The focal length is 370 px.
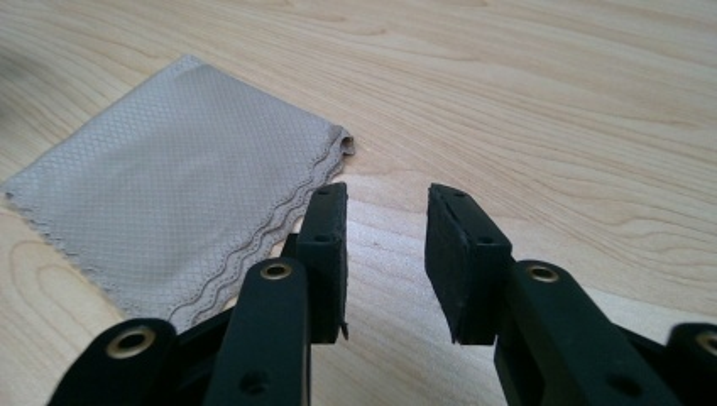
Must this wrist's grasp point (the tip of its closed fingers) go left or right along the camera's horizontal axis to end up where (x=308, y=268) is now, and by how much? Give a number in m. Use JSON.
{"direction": "left", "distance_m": 0.019}

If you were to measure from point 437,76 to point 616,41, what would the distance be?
11.6 cm

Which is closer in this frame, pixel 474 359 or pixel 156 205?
pixel 474 359

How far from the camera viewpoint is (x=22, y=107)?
0.731 feet

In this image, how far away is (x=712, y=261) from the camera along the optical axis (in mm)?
143

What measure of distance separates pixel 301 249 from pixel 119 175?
15.9 centimetres

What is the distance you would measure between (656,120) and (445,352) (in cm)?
16.4

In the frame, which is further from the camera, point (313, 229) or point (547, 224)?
point (547, 224)

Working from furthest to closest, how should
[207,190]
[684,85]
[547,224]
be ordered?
[684,85], [207,190], [547,224]

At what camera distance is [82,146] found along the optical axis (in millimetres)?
197

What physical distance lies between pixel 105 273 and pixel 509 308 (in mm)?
159

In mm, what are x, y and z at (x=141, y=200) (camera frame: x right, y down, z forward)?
(-104, -1, 175)

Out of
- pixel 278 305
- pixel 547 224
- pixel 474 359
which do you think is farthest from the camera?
pixel 547 224

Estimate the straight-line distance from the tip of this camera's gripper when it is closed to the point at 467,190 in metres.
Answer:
0.071

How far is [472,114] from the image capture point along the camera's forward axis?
196 millimetres

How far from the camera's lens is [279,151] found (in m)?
0.188

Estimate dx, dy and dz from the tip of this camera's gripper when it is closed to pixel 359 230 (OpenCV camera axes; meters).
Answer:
(-0.008, 0.006, 0.047)

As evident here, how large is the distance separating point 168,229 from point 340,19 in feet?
0.598

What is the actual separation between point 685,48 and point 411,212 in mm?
203

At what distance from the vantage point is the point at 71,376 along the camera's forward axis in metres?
0.051

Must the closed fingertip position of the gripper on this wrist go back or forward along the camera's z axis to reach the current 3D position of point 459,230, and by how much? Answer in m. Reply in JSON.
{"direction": "back", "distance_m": 0.036}

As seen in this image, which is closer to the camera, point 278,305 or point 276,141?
point 278,305

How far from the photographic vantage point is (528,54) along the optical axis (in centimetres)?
22.2

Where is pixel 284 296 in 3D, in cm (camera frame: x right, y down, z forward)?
(-1.3, 1.6, 6.4)

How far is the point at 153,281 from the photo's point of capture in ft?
0.492

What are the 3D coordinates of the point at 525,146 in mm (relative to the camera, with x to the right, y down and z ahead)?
(83, -28, 181)

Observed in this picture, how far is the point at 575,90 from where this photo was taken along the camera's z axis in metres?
0.202
